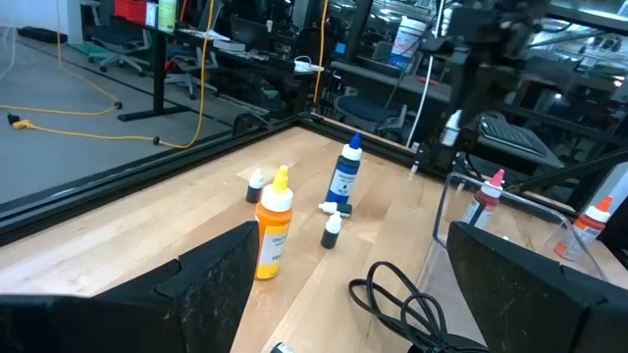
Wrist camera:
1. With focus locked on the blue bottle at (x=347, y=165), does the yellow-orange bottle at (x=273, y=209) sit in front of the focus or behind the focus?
In front of the focus
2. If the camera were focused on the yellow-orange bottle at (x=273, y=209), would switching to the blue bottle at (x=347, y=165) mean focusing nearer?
No
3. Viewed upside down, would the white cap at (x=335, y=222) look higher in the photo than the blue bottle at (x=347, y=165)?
Yes
